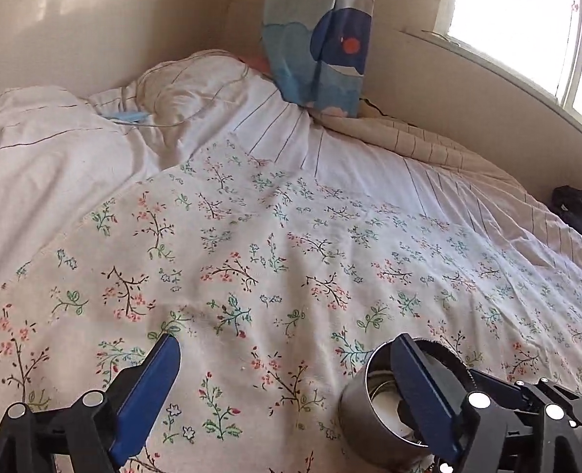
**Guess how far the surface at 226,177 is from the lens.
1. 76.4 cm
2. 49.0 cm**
2

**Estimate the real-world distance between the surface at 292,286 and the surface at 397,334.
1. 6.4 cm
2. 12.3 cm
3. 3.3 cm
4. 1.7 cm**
2

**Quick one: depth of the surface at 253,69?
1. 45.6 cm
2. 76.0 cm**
2

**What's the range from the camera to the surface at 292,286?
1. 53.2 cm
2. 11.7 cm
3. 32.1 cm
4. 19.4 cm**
3

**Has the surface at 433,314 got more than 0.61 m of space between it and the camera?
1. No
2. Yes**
1

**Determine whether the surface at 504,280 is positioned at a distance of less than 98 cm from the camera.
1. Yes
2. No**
1

